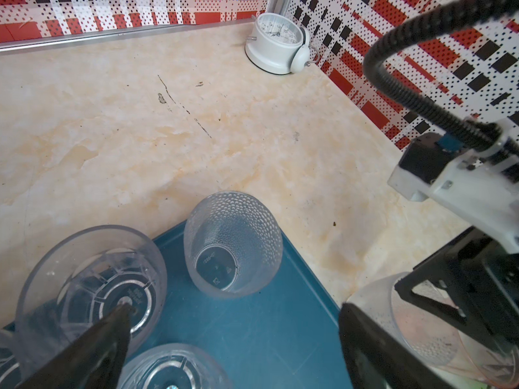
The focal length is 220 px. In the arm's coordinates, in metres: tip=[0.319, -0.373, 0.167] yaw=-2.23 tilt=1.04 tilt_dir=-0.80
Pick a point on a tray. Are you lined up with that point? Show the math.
Tray: pixel (268, 334)
Spot straight below the gripper: (197, 326)
Gap right in the picture ≈ 0.076 m
Gap up in the picture ≈ -0.007 m
Picture right, in the arm's axes = (cos(yaw), sin(yaw)) = (cos(-2.23), sin(-2.23)) = (-0.612, -0.790)
Picture up, in the arm's axes = (-sin(yaw), cos(yaw)) = (0.790, -0.612)
Move = gap right * picture right + gap up * picture up = 0.076 * (-0.612, -0.790) + (-0.007) * (0.790, -0.612) = (-0.052, -0.056) m
Goal = tip + move = (0.319, -0.373) + (-0.052, -0.056) = (0.267, -0.429) m
Distance to move = sqrt((-0.052)^2 + (-0.056)^2) = 0.076 m
Lined up (within 0.02 m)? 0.076 >= 0.02, so no
